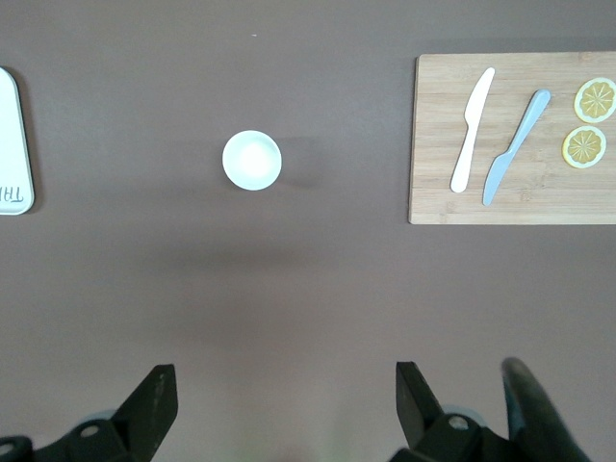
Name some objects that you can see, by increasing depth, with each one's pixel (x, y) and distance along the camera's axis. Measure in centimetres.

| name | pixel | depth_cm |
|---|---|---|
| white cup | [251, 159] | 47.9 |
| light blue plastic knife | [541, 98] | 50.4 |
| lemon slice | [595, 101] | 50.8 |
| white plastic knife | [475, 104] | 51.2 |
| lemon slice | [582, 147] | 52.2 |
| wooden cutting board | [538, 187] | 53.8 |

